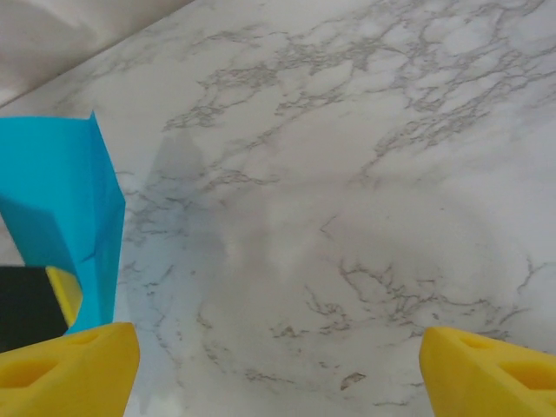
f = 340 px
1. I want to know how far the surface at x=302, y=72 is from the camera.
That's 10.7 in.
2. I want to know how far the surface at x=113, y=402 is from the camera.
That's 3.2 in.
3. I want to know how far the surface at x=327, y=360 is from the camera.
That's 7.3 in.
4. I want to know how far the surface at x=215, y=121 is from the camera.
That's 11.5 in.
5. I want to know how far the surface at x=291, y=394 is from the camera.
That's 7.4 in.
6. I want to know how far the surface at x=493, y=119 is from the camera.
That's 7.7 in.
7. Find the depth of the surface at x=222, y=294.
9.0 in, roughly.
8. How far apart are the surface at x=327, y=360 and the surface at x=222, y=294 in real space, point to point?
It comes to 3.2 in.
